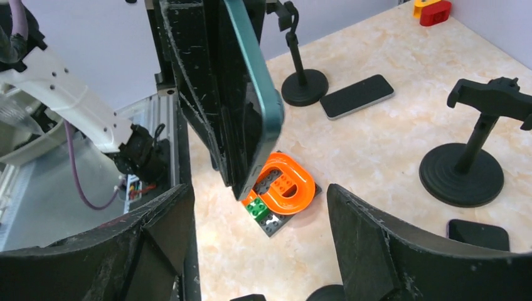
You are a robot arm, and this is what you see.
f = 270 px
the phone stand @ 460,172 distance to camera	420 mm.
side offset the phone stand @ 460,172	Right by 309 mm.
